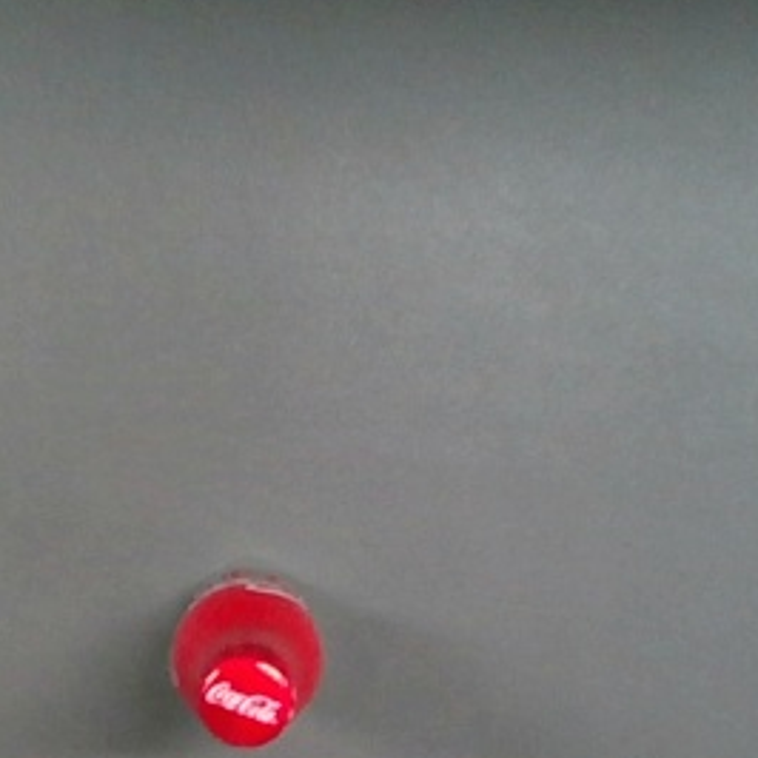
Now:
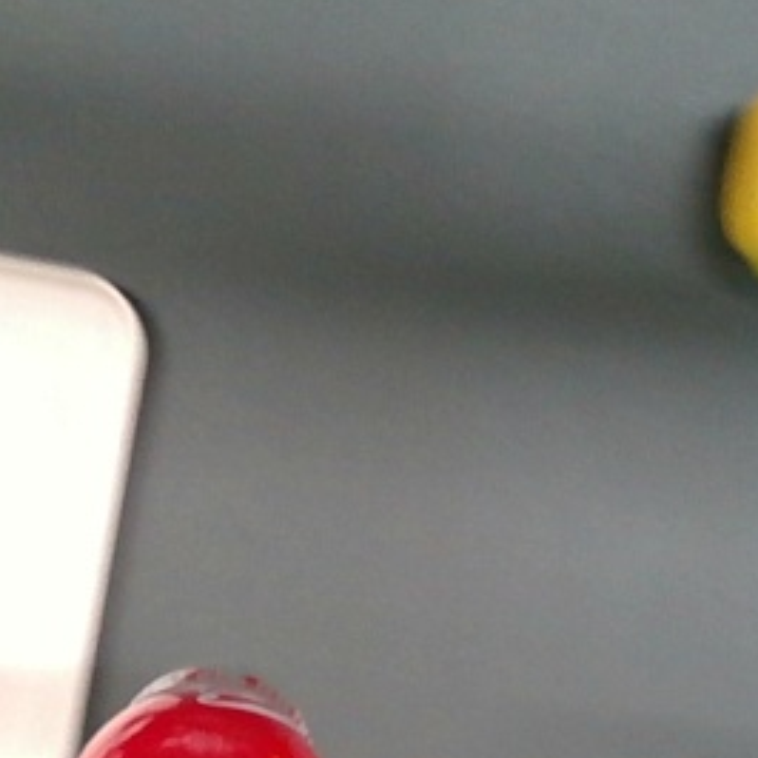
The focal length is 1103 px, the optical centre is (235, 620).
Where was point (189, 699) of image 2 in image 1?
moved
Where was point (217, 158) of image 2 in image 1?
out of view
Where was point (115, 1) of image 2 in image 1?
out of view
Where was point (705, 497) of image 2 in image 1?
[415, 118]
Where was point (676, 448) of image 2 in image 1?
[378, 64]
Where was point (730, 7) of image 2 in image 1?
out of view
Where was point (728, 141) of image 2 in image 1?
out of view
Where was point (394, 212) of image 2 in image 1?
out of view
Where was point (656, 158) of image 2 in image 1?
out of view
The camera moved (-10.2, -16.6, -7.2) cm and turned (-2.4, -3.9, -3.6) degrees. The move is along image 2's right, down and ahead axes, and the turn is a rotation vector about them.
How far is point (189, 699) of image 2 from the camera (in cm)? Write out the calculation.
Same point in image 1: it moved, so can't triangulate
Depth by eye ≈ 18.1 cm
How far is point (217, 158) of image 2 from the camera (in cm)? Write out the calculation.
Same point in image 1: out of view, so can't triangulate
Depth by eye ≈ 50.9 cm
